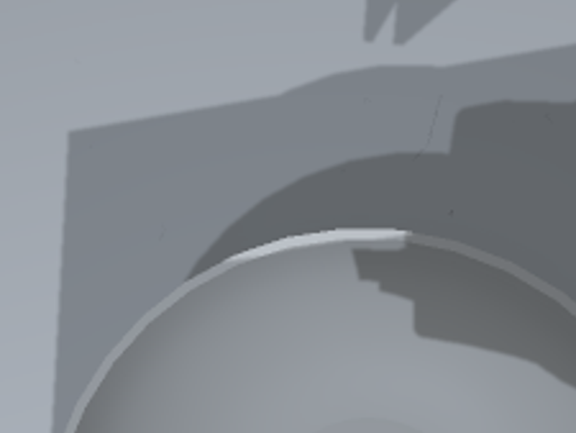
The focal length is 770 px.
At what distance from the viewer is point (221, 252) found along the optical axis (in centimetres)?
29.5

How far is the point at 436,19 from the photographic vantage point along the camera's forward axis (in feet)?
0.983

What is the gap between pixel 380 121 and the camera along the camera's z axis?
29.5 centimetres

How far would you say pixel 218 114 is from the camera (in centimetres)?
30.7

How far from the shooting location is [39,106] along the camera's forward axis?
320 mm

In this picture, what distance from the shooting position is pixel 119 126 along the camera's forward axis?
0.313 meters
